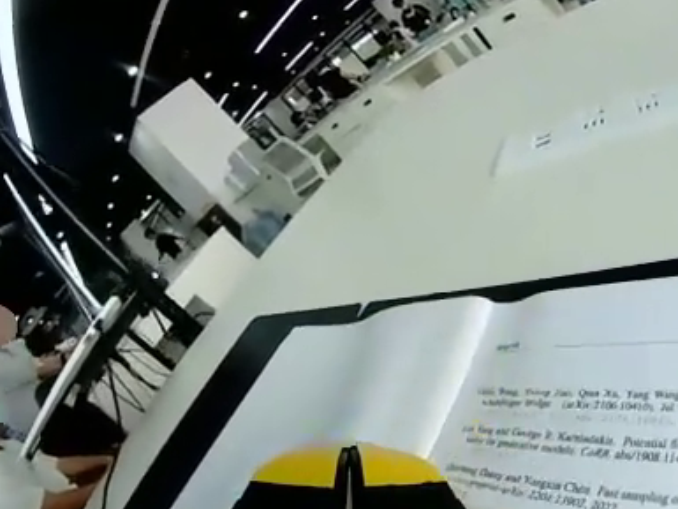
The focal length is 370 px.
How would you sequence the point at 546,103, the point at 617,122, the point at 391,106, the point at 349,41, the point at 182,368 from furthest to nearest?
the point at 349,41 → the point at 391,106 → the point at 182,368 → the point at 546,103 → the point at 617,122

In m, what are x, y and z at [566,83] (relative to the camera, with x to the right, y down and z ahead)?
(0.216, -0.170, 0.282)

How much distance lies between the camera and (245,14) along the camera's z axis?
4.019 metres

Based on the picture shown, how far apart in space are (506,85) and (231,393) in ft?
1.532

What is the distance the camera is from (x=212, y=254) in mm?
1862

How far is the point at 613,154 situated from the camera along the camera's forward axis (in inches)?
6.45

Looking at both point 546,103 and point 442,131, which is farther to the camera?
point 442,131

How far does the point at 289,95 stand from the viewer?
15.969 ft

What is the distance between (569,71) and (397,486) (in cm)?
40.4

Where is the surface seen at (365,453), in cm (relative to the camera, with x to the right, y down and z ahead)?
(0.8, 5.7, 9.5)

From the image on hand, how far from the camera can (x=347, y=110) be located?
2.534 metres

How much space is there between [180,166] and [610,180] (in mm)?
4534

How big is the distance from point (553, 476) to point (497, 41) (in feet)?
7.240

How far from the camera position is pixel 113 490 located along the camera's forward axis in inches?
12.08

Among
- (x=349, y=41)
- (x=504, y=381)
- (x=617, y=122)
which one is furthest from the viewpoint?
(x=349, y=41)

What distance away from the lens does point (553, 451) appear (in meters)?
0.075

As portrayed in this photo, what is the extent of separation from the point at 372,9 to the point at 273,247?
17.709 ft

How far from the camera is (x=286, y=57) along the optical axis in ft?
16.237

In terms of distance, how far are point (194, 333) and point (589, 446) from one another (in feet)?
2.099

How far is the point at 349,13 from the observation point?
4.689 metres

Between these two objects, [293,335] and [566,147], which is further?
[293,335]

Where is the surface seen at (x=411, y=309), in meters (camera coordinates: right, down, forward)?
(0.038, 0.028, 0.189)

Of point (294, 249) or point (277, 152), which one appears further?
point (277, 152)
